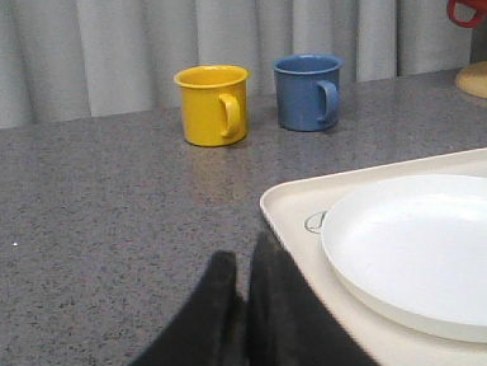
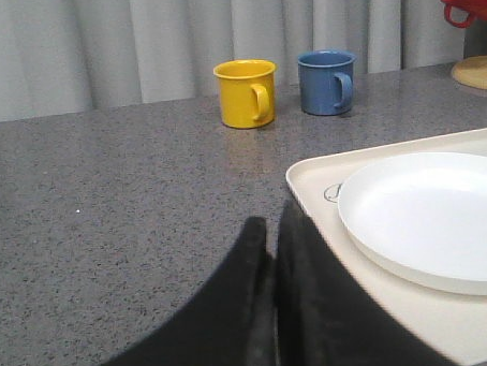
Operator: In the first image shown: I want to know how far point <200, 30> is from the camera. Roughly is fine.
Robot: The camera is 29 inches from point <200, 30>.
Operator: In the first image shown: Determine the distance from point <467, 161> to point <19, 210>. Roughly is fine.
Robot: approx 16 inches
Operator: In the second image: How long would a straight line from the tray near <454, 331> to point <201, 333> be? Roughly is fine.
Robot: Roughly 11 inches in a straight line.
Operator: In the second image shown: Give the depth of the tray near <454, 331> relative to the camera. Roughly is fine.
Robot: It's about 13 inches away.
